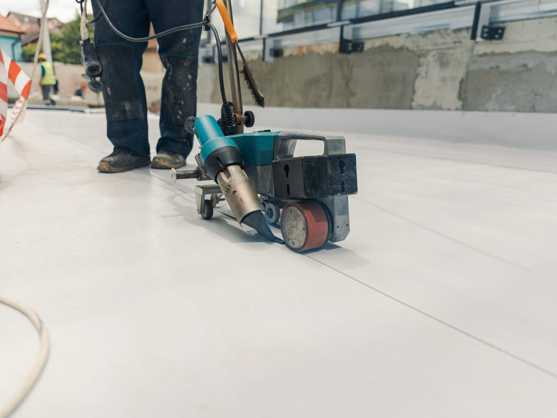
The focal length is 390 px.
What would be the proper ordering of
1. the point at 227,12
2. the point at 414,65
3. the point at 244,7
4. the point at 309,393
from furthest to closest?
1. the point at 244,7
2. the point at 414,65
3. the point at 227,12
4. the point at 309,393

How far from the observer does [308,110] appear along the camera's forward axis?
5370 millimetres

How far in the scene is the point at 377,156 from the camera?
2675mm

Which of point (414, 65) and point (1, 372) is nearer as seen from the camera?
point (1, 372)

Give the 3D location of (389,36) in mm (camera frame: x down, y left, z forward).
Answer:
(-1949, -1256, 4366)

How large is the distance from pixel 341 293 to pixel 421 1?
13.5ft

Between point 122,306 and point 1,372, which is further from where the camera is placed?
point 122,306

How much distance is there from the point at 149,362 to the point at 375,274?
1.54 feet

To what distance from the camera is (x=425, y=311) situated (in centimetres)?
65

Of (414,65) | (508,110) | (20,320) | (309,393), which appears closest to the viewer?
(309,393)

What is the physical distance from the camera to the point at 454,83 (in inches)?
152

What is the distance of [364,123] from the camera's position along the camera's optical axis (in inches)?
183

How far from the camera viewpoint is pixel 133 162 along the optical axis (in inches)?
72.6

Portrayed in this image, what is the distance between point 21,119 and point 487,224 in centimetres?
453

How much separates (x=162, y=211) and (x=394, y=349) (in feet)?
2.81

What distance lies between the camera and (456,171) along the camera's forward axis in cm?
215

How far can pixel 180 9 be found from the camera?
1.68m

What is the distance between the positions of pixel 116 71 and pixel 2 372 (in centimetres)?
155

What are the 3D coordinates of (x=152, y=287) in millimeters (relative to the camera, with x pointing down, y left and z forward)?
(142, 227, 704)

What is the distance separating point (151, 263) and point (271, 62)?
5630 millimetres

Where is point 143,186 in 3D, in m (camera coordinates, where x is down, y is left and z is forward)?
(-0.09, 0.53, 1.53)

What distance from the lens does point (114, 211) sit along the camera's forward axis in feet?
3.86

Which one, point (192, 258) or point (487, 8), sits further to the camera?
point (487, 8)
